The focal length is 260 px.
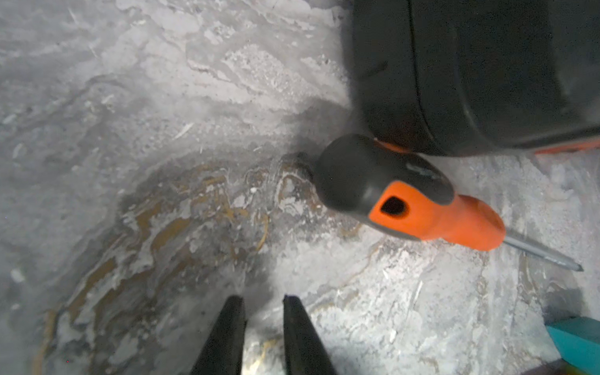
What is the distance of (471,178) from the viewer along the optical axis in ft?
0.57

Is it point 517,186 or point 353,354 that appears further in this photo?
point 517,186

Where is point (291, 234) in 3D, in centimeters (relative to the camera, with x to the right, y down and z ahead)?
(-0.4, 1.7, 11.0)

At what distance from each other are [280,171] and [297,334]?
0.176 ft

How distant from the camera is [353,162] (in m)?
0.09

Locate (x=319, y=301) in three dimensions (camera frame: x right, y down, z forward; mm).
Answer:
(7, 44, 118)

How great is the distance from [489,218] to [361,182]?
0.275 feet

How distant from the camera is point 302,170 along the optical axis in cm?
11.3

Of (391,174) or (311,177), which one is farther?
(311,177)

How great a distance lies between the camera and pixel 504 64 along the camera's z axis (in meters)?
0.08

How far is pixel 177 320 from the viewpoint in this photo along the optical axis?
8.9cm

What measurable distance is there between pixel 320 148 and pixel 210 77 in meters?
0.05

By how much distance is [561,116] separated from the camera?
77 mm

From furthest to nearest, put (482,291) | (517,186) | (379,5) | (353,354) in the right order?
(517,186)
(482,291)
(353,354)
(379,5)

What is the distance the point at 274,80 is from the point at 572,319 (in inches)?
10.75

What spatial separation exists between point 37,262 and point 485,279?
0.22 metres

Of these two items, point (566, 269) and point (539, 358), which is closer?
point (539, 358)

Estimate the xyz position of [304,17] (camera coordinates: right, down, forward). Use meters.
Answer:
(0.002, -0.069, 0.111)

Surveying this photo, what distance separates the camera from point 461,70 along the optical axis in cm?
8.4

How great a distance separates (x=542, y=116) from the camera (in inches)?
3.11

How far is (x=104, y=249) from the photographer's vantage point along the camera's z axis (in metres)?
0.08

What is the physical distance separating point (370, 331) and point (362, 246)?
0.121 ft

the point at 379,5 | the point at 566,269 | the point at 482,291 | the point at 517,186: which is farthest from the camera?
the point at 566,269
